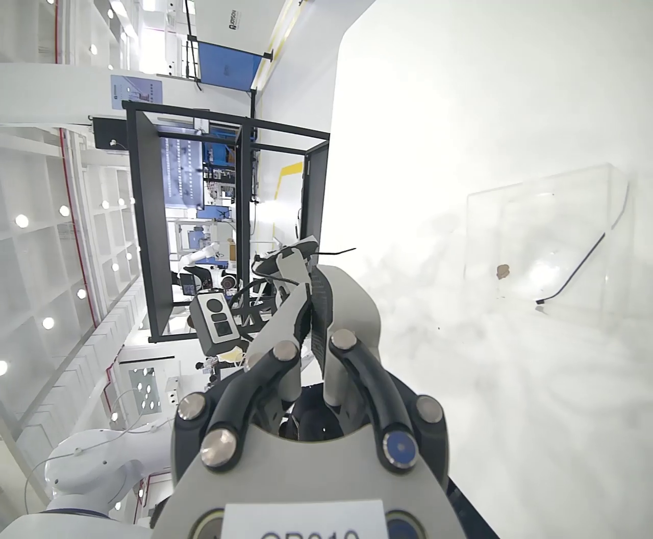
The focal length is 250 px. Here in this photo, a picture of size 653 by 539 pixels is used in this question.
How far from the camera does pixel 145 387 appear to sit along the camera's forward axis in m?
4.442

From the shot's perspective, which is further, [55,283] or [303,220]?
[55,283]

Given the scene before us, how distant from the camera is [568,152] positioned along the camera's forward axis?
16.8cm

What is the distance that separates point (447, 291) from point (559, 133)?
173 mm

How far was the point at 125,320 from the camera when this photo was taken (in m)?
4.390

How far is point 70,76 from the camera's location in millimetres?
2651

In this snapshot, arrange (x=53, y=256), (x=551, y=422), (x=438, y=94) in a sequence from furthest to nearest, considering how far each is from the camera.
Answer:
(x=53, y=256) → (x=438, y=94) → (x=551, y=422)

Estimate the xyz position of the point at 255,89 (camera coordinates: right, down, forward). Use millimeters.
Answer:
(-1027, -2722, 3665)

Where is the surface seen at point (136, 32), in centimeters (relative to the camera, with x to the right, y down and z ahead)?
(-310.8, -392.5, 366.4)

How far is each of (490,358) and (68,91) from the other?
471.8 cm

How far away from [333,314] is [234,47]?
3881 mm

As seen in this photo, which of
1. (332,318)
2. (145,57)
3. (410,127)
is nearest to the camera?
(332,318)

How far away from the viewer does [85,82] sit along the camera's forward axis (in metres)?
2.758

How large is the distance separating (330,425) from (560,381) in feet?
2.979

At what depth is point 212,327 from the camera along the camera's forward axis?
0.845ft

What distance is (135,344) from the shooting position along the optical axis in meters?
4.387

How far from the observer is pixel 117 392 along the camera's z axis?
13.930 ft

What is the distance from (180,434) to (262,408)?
2.2 cm

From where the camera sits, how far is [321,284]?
0.110 meters

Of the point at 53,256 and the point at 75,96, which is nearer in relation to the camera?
the point at 75,96

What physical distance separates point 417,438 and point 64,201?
5584 millimetres

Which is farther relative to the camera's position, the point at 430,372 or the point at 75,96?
the point at 75,96

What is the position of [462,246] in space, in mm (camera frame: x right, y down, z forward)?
(150, -20, 258)
